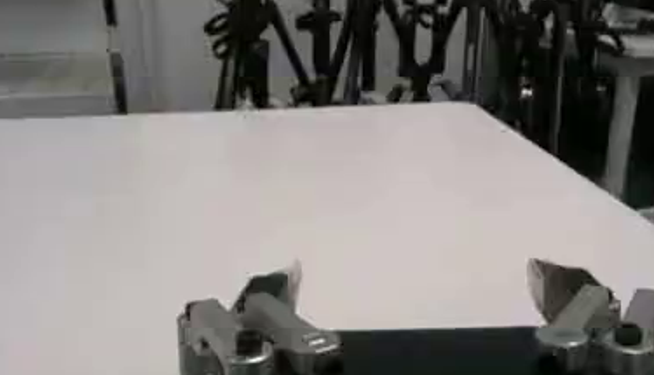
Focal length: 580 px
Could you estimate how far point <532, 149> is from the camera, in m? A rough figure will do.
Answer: approximately 0.60 meters
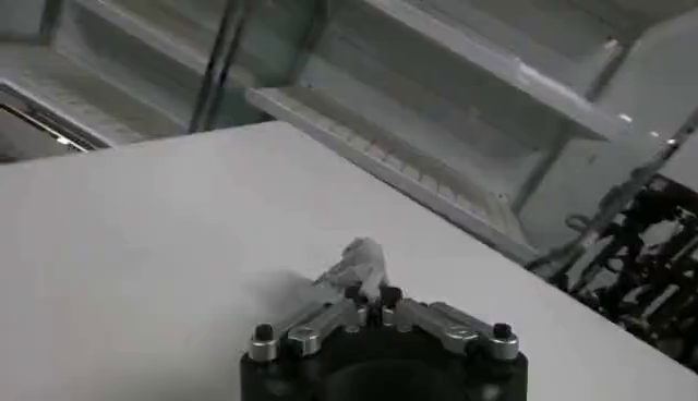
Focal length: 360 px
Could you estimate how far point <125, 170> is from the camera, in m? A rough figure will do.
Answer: approximately 0.32 meters
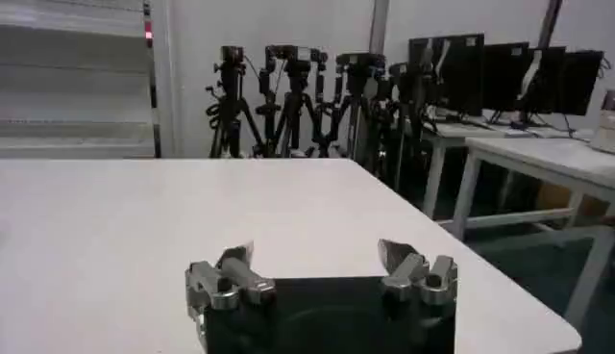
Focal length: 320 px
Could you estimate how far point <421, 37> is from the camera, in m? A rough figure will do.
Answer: approximately 1.88 meters
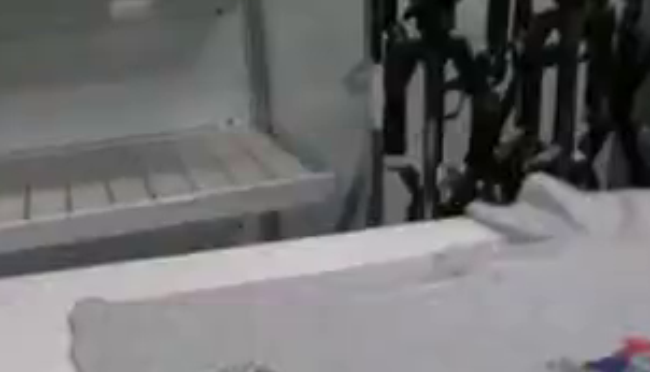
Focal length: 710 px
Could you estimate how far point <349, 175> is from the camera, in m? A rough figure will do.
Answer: approximately 0.99 meters
